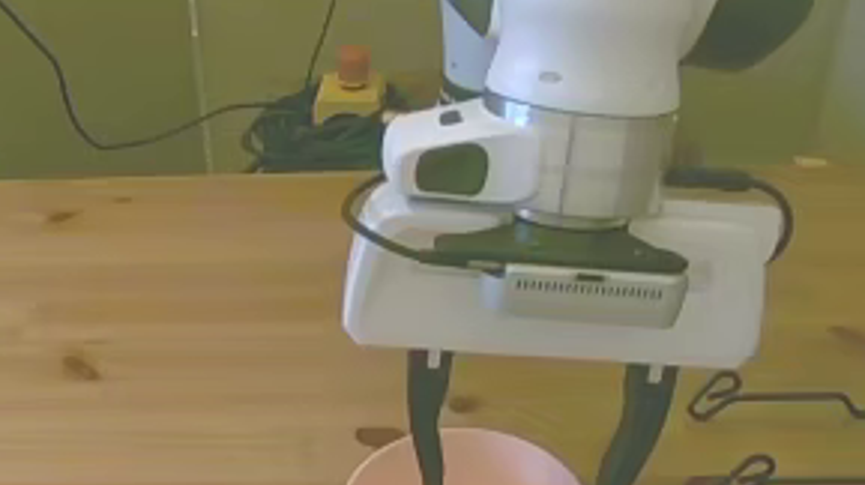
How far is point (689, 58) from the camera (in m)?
0.591
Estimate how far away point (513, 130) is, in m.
0.511
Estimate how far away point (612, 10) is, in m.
0.480
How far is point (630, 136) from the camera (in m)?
0.500
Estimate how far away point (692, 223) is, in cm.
53.8
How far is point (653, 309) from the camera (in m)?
0.552
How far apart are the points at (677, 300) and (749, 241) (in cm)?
4.2
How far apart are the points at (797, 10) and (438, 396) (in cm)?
25.5
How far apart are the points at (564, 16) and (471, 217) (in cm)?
9.6
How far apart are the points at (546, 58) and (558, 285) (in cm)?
11.0
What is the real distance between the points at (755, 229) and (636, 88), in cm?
9.9
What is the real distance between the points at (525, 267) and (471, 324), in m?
0.037
